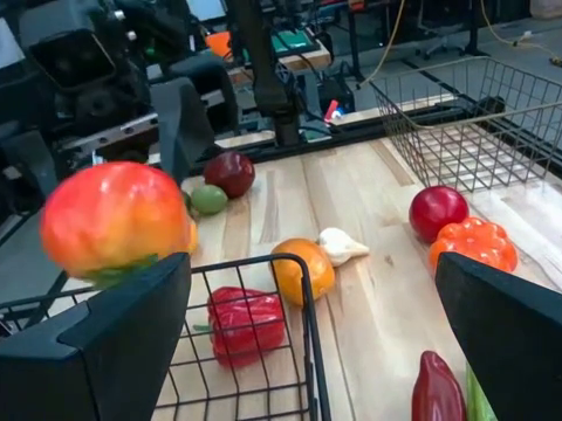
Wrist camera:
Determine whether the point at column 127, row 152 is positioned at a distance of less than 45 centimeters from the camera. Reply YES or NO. YES.
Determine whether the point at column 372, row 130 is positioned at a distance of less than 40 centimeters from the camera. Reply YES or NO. NO.
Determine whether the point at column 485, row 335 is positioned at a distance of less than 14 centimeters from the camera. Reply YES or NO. YES.
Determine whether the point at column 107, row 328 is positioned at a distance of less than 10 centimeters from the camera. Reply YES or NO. YES.
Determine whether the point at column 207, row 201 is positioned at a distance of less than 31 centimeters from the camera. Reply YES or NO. NO.
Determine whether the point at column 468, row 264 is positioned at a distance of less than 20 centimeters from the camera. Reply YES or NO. YES.
